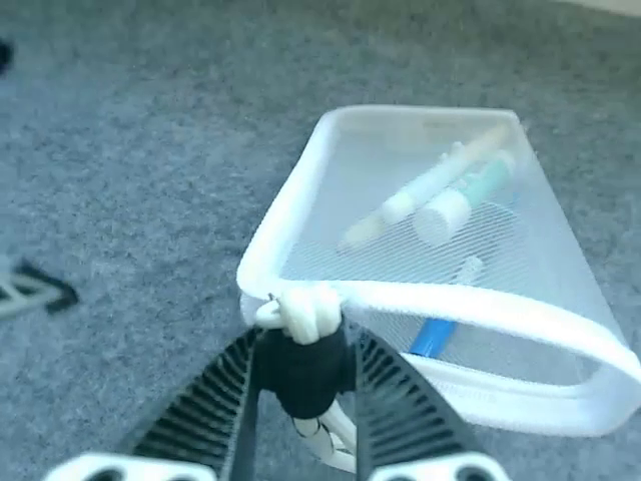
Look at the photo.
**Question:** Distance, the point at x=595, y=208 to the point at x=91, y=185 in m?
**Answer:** 0.320

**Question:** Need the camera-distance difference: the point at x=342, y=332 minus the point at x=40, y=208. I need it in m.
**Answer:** -0.177

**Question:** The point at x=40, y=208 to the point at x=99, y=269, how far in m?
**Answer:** 0.066

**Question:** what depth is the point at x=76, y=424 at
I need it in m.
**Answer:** 0.216

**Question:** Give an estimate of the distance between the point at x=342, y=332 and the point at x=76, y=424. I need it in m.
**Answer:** 0.178

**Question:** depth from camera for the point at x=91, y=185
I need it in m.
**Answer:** 0.293

